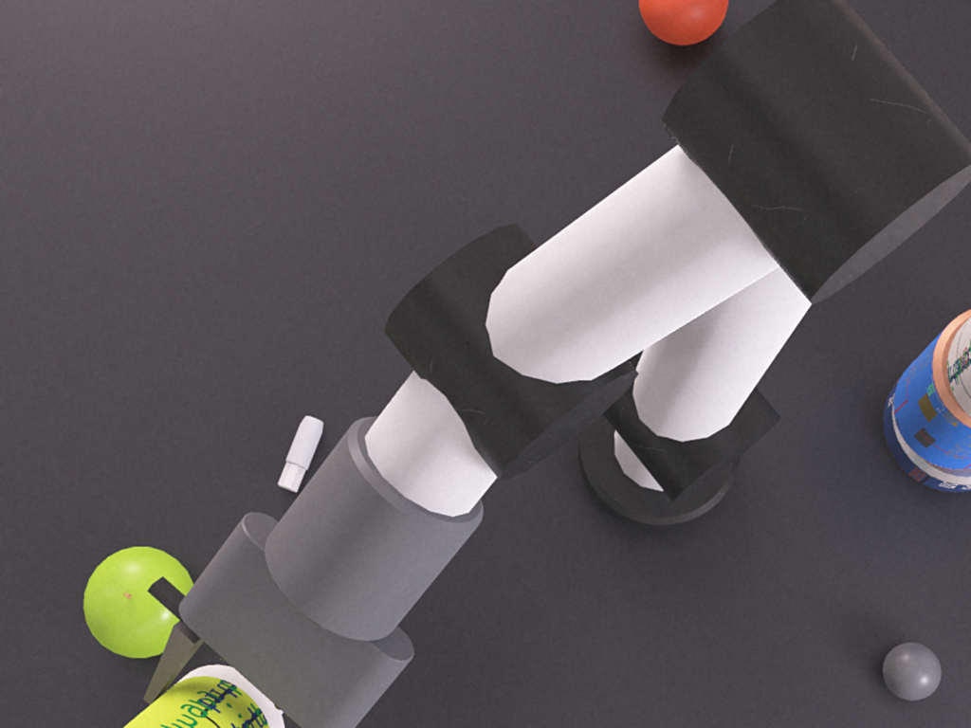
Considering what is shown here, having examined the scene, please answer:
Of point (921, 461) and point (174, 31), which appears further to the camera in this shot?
point (174, 31)

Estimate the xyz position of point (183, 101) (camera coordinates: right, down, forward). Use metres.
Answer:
(-0.196, -0.170, 1.180)

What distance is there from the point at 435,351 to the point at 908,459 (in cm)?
45.1

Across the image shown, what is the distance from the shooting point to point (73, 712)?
1.090 meters

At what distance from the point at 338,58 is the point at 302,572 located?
0.495 metres

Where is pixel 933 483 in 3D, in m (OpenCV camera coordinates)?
(0.272, 0.073, 1.102)

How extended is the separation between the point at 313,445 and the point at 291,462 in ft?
0.056

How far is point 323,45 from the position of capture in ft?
3.900

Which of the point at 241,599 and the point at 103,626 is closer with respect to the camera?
the point at 241,599

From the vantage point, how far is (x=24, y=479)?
3.687 feet

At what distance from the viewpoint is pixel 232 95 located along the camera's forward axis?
1.181 meters

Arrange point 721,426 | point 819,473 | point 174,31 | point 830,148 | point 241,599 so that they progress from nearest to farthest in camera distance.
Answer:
point 830,148 < point 241,599 < point 721,426 < point 819,473 < point 174,31

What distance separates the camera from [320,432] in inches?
44.01

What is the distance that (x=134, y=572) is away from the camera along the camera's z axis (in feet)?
3.451

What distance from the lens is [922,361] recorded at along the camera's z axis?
1024 mm

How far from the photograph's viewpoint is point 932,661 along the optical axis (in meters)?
1.064

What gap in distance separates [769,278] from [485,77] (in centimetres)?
54.4

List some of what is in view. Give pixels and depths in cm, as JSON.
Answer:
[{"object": "plug", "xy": [301, 453], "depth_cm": 111.1}]
